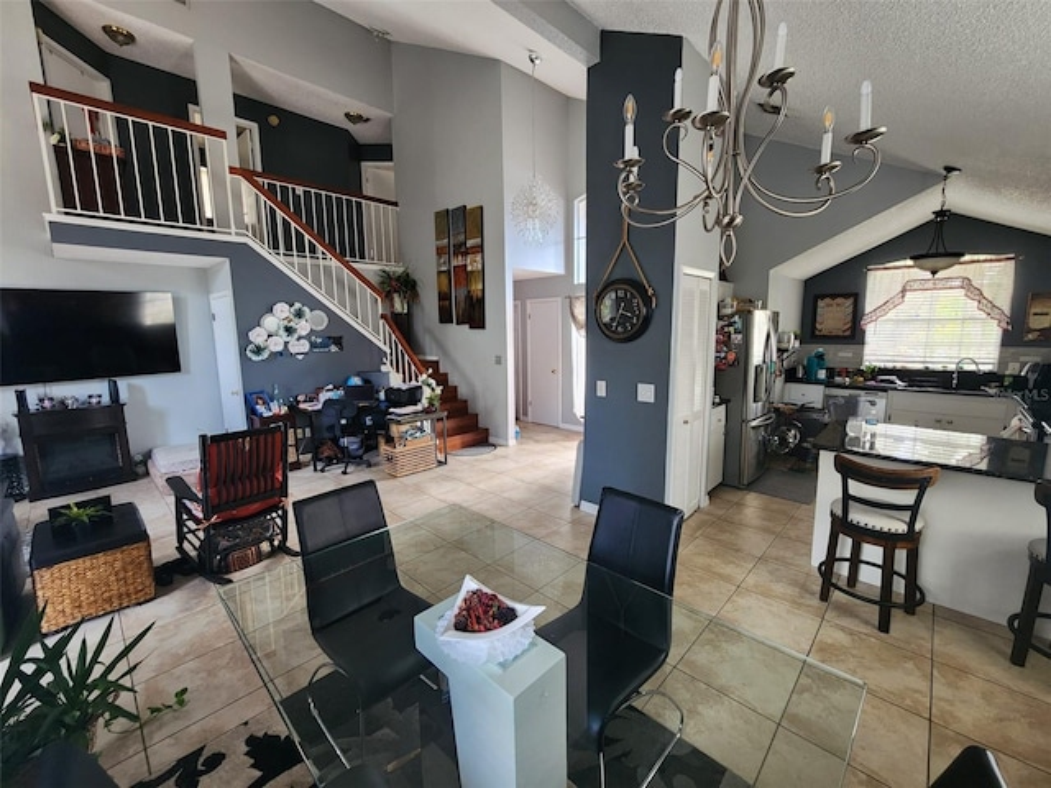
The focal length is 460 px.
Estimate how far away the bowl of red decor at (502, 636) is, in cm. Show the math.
Opposite edges: (447, 611), (530, 645)
True size ≈ 23.8 cm
Apparent size = √((530 − 447)² + (645 − 611)²) = 90 px
Depth = focal length × true size / apparent size = 460 × 23.8 / 90 = 121.6 cm
